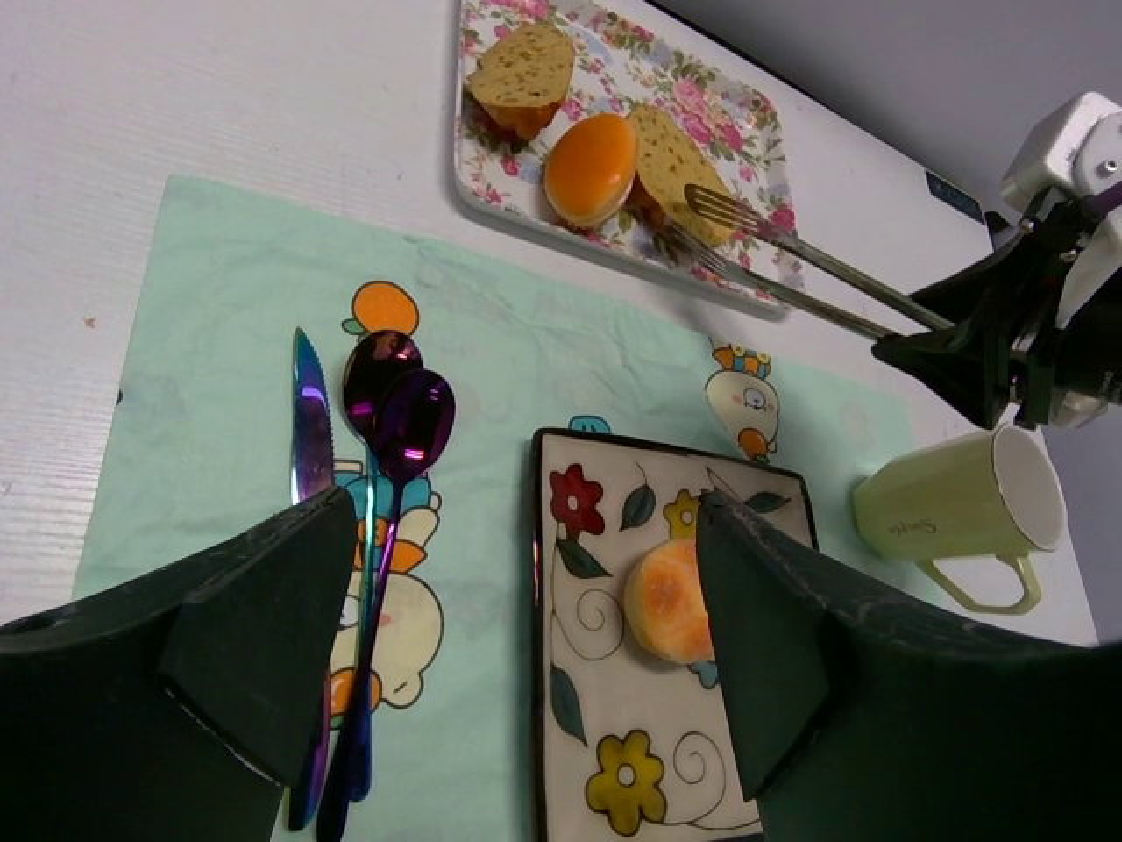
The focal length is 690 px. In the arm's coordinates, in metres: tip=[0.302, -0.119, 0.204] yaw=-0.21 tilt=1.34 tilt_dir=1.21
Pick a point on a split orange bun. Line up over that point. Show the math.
Split orange bun: at (589, 167)
Spot straight below the gripper: (304, 612)
Gap right in the picture ~ 0.114 m
Gap up in the picture ~ 0.261 m
Picture right, in the arm's axes = (cos(yaw), sin(yaw)) = (cos(-0.21), sin(-0.21)) = (0.978, -0.208)
Picture up, in the arm's axes = (-sin(yaw), cos(yaw)) = (0.208, 0.978)
Move = gap right * picture right + gap up * picture up = 0.114 * (0.978, -0.208) + 0.261 * (0.208, 0.978) = (0.166, 0.232) m
Target = tip + move = (0.302, -0.119) + (0.166, 0.232) = (0.468, 0.113) m
Length of the move = sqrt(0.166**2 + 0.232**2) = 0.285 m
Lined up before moving (within 0.02 m)? 0.285 >= 0.02, so no
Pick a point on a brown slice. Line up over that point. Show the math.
Brown slice: at (519, 79)
Spot straight below the gripper: (304, 612)
Gap right in the picture ~ 0.070 m
Gap up in the picture ~ 0.314 m
Picture right, in the arm's axes = (cos(yaw), sin(yaw)) = (cos(-0.21), sin(-0.21)) = (0.978, -0.208)
Picture up, in the arm's axes = (-sin(yaw), cos(yaw)) = (0.208, 0.978)
Move = gap right * picture right + gap up * picture up = 0.070 * (0.978, -0.208) + 0.314 * (0.208, 0.978) = (0.134, 0.293) m
Target = tip + move = (0.302, -0.119) + (0.134, 0.293) = (0.436, 0.174) m
Length of the move = sqrt(0.134**2 + 0.293**2) = 0.322 m
Lined up before moving (within 0.02 m)? 0.322 >= 0.02, so no
